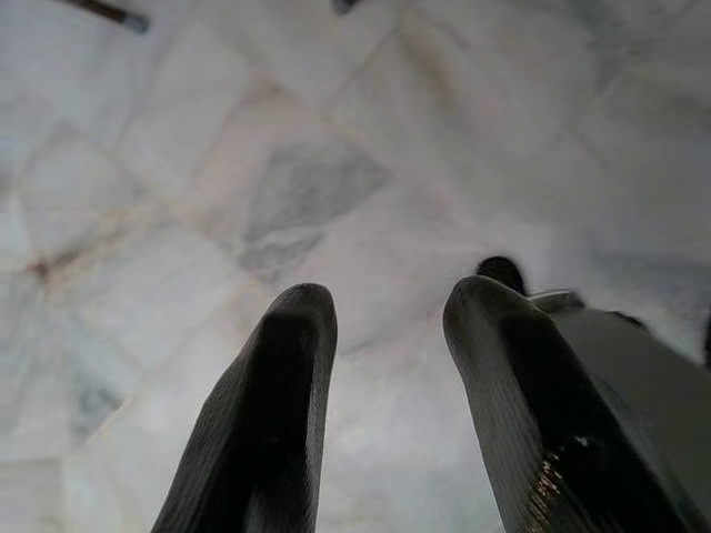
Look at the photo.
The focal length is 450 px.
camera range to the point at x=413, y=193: 0.64 m
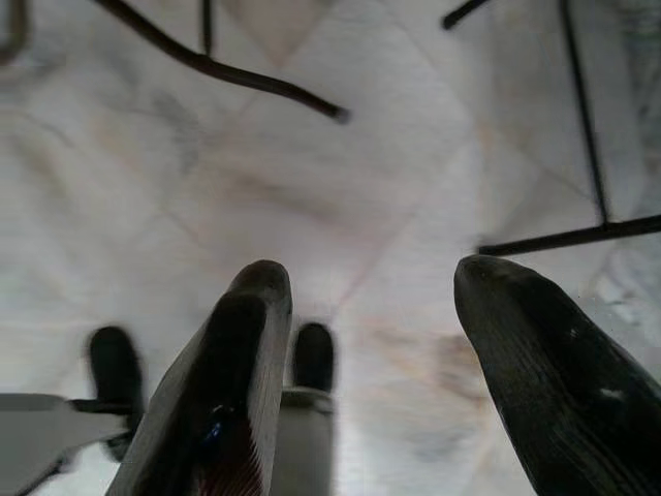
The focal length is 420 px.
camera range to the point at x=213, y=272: 0.65 m
